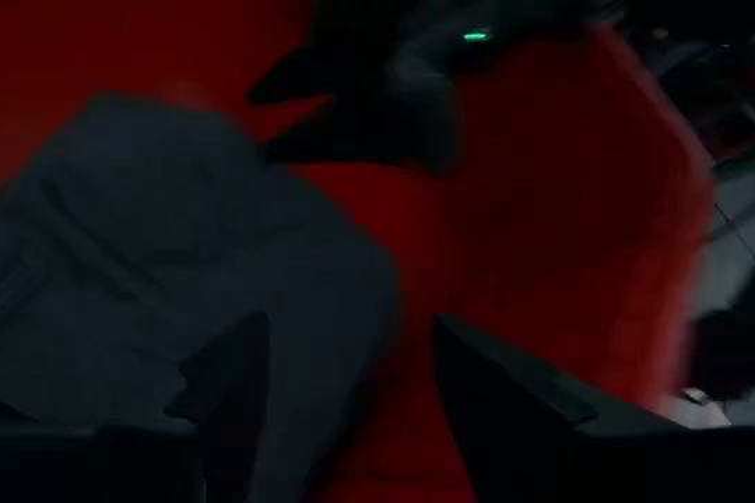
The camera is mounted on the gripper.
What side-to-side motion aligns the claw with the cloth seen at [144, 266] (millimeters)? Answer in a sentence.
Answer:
Centering the tool tip on the cloth seen at [144, 266] calls for a sideways translation of 105 millimetres to the left.
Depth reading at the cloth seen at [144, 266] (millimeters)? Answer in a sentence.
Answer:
The camera depth at the cloth seen at [144, 266] is 253 millimetres.
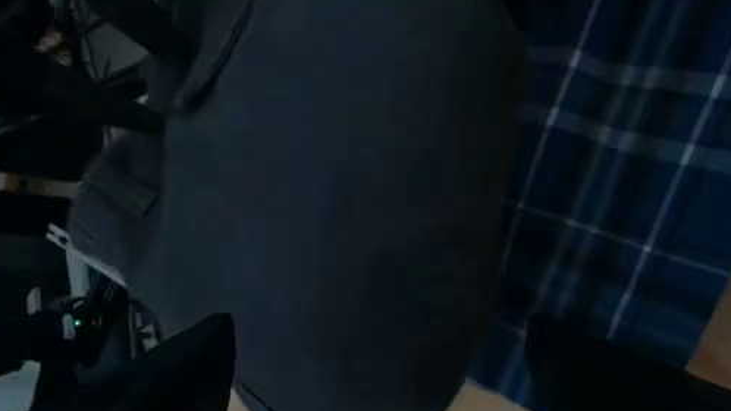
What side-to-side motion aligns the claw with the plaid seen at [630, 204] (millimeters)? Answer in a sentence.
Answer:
Centering the tool tip on the plaid seen at [630, 204] calls for a sideways translation of 70 millimetres to the right.
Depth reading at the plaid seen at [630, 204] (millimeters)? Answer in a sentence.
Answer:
The camera depth at the plaid seen at [630, 204] is 130 millimetres.
